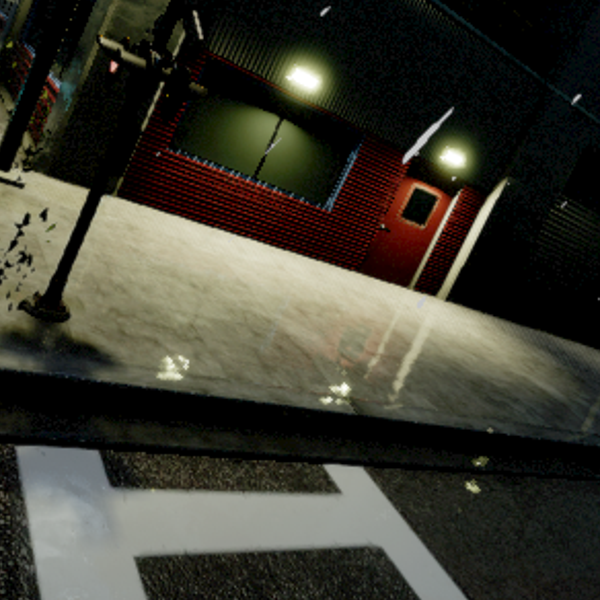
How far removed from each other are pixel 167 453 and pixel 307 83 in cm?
705

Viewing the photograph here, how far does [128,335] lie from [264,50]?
5.85 m

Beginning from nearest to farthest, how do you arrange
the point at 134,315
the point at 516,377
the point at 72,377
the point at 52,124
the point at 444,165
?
the point at 72,377, the point at 134,315, the point at 52,124, the point at 516,377, the point at 444,165

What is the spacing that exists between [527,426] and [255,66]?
6.54 metres

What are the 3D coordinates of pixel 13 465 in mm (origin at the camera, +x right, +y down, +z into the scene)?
(-1640, 951, 4267)

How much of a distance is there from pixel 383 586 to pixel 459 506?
1.75 metres

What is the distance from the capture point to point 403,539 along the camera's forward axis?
5.19 meters

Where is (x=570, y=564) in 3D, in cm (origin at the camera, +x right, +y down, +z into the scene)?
(250, 240, 591)

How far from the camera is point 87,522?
4062mm

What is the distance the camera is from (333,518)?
5077 millimetres

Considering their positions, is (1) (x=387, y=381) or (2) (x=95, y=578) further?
(1) (x=387, y=381)

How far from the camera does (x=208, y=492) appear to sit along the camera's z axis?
4.77 m

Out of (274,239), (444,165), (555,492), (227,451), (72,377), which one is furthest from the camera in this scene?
(444,165)

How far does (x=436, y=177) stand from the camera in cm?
1258

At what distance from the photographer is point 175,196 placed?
411 inches

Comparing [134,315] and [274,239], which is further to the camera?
[274,239]

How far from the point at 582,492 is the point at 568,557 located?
6.26ft

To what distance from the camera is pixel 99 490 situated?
172 inches

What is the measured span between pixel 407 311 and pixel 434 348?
162 centimetres

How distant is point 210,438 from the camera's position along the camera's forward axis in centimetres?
528

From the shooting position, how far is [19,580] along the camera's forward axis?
11.6 ft

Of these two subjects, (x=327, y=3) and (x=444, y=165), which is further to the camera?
(x=444, y=165)

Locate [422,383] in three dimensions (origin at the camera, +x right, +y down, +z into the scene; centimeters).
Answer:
(155, 100, 801)
